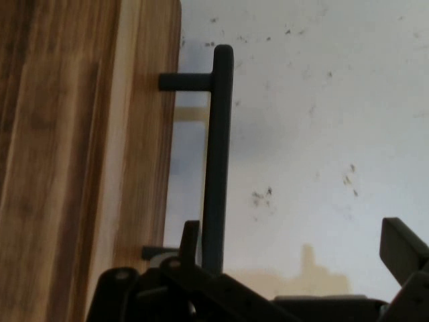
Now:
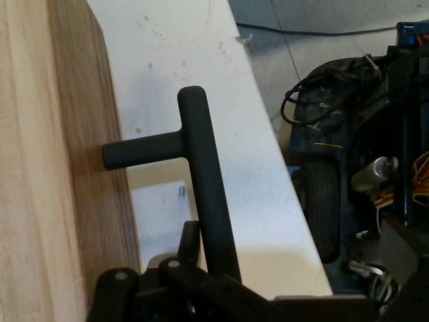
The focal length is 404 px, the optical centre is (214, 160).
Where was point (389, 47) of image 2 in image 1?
out of view
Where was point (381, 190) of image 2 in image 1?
out of view
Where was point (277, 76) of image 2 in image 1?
out of view
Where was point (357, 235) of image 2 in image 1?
out of view
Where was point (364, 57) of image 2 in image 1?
out of view
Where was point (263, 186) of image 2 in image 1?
out of view
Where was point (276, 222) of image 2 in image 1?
out of view
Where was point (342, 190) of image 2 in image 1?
out of view
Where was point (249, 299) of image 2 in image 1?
on the gripper
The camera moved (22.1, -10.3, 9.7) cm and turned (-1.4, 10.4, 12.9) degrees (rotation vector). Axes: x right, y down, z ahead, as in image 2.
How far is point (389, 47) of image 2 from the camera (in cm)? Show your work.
Match in image 1: out of view, so can't triangulate
Depth by eye ≈ 62.0 cm
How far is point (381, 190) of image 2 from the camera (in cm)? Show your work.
Match in image 1: out of view, so can't triangulate
Depth by eye ≈ 60.5 cm
